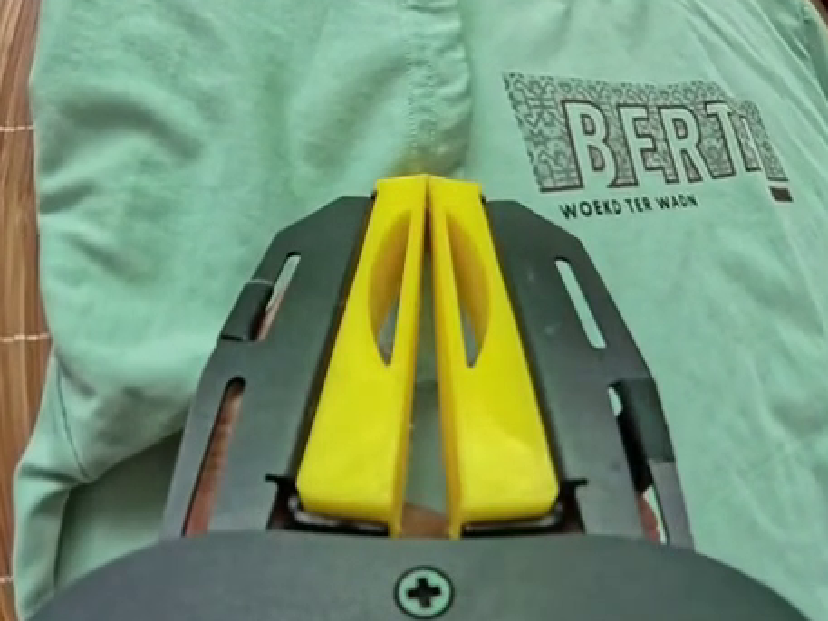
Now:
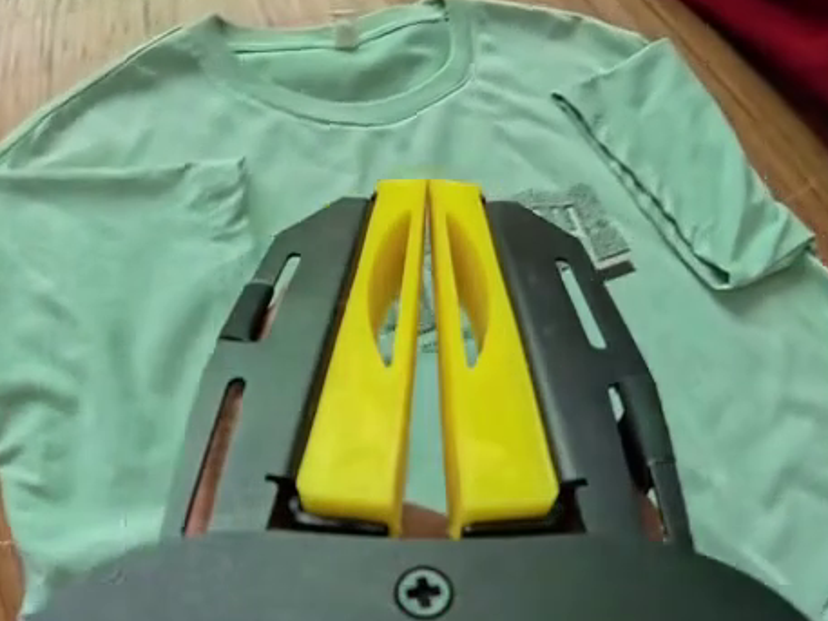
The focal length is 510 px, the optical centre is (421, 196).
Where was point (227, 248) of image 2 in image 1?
[430, 20]
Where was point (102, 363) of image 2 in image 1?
[249, 102]
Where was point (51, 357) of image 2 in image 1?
[172, 78]
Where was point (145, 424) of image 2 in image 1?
[296, 198]
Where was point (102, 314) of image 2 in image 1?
[256, 45]
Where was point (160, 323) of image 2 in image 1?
[334, 76]
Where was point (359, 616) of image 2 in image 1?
on the gripper
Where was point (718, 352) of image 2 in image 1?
out of view
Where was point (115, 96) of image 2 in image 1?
out of view
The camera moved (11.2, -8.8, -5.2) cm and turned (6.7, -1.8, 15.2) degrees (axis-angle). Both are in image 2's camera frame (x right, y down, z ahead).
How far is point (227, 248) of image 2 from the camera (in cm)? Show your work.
Same point in image 1: (430, 20)
Lens distortion: too large to triangulate
Depth ≈ 29.9 cm
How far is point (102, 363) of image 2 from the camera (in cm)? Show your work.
Same point in image 1: (249, 102)
Lens distortion: too large to triangulate
Depth ≈ 24.3 cm
